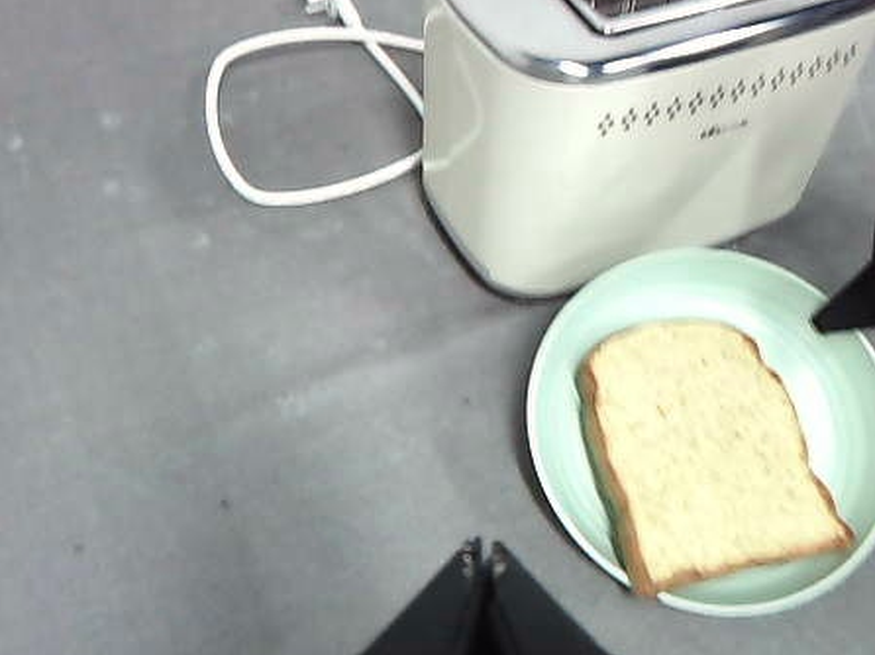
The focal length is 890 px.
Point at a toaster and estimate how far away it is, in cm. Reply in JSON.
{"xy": [626, 136], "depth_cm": 45.5}
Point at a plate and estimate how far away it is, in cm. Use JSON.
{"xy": [844, 408], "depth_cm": 51.1}
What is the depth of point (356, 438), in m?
0.505
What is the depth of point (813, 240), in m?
0.615
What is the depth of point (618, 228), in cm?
51.8
